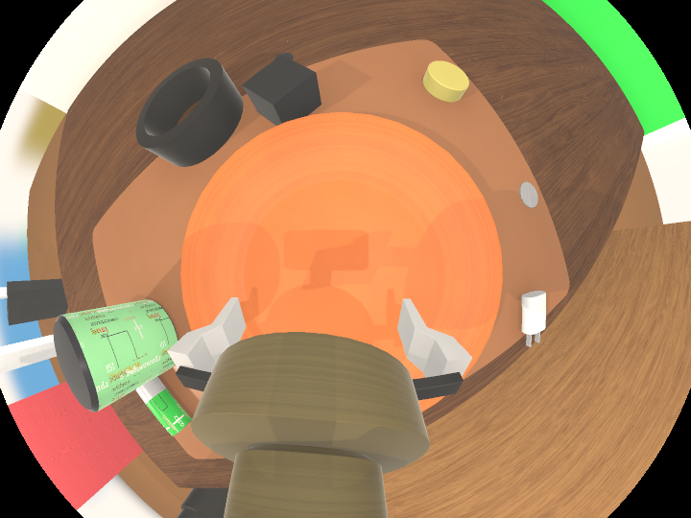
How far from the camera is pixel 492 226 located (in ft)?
0.486

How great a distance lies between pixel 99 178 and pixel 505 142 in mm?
506

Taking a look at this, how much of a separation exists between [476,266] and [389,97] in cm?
16.3

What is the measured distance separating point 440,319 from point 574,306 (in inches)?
28.98

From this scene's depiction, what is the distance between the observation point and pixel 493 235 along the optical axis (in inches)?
5.84

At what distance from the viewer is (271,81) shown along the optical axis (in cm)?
12.8

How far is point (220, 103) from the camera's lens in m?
0.134

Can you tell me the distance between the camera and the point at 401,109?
0.554ft

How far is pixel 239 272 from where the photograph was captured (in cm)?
16.3

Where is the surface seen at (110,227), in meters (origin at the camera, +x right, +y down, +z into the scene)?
(-0.284, -0.038, 0.172)

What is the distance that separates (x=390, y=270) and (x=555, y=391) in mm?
562

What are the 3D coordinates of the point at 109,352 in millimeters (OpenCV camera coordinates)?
(-159, 63, 86)

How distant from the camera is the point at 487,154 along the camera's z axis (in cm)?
16.7

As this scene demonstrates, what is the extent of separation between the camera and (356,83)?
170 mm
